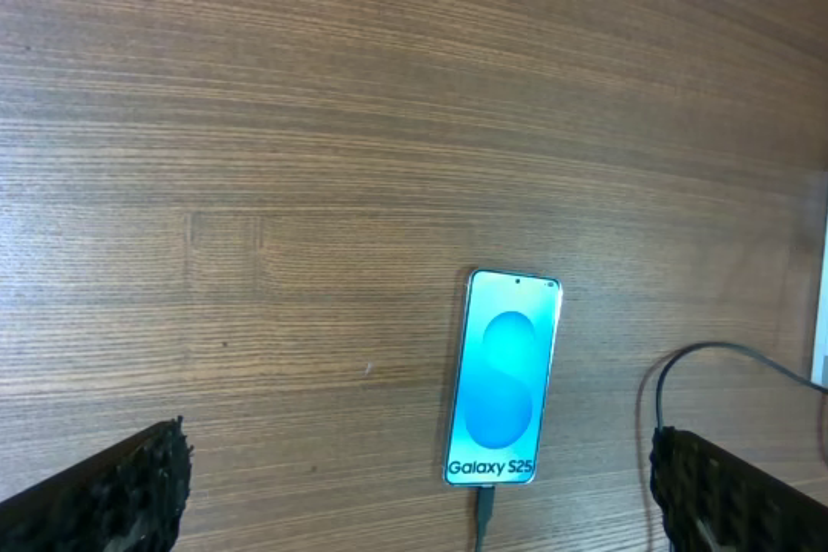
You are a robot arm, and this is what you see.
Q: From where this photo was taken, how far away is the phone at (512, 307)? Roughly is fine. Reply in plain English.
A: The range from the camera to the phone at (512, 307) is 0.34 m.
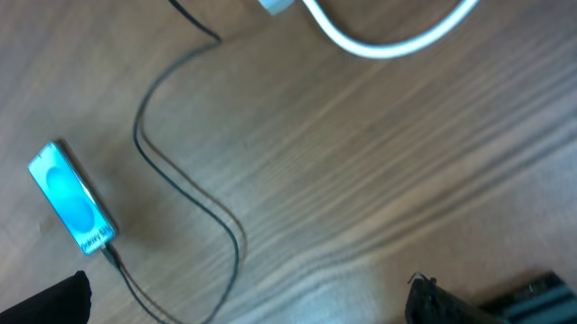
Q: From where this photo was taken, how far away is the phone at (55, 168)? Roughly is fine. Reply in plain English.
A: The range from the camera to the phone at (55, 168) is 0.42 m.
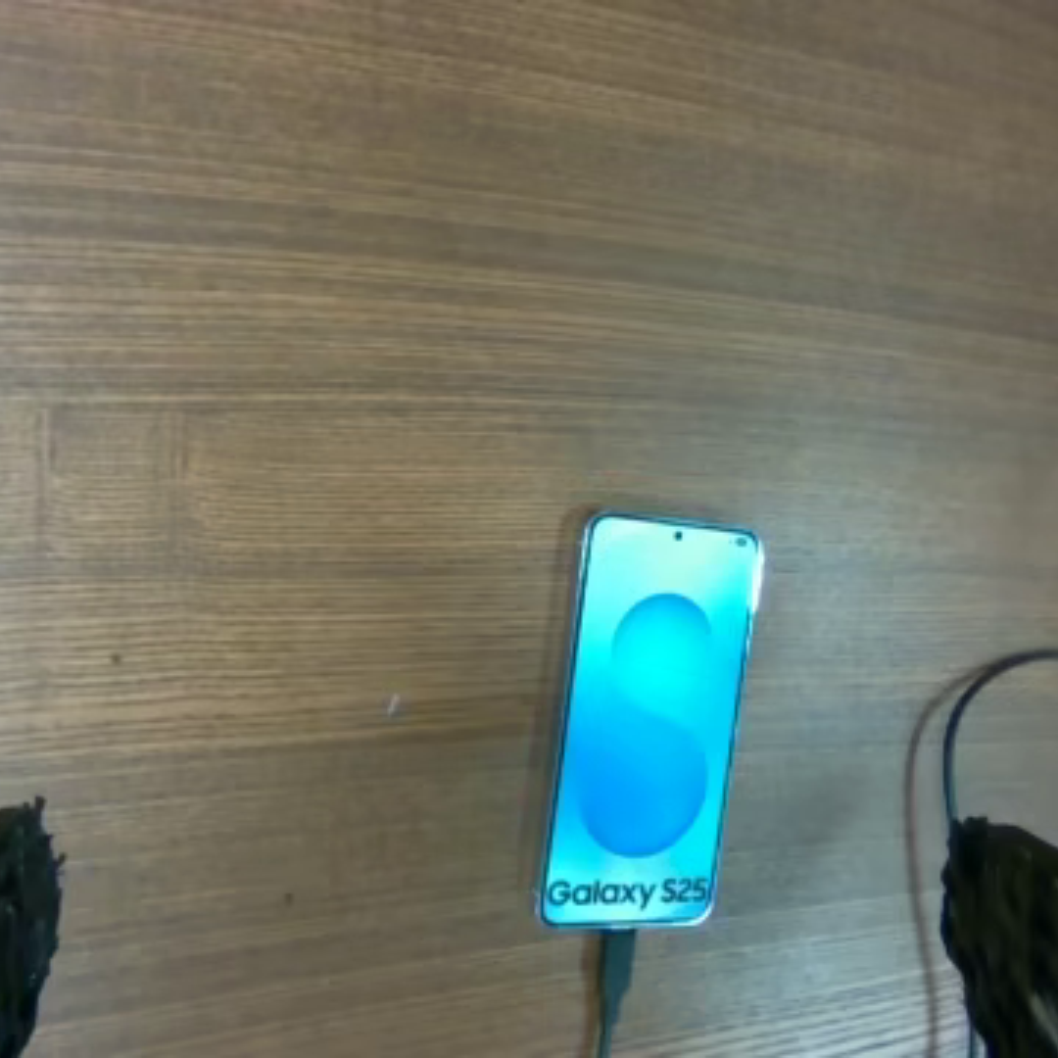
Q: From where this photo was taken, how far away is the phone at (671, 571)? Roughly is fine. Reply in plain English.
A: The range from the camera to the phone at (671, 571) is 0.34 m.
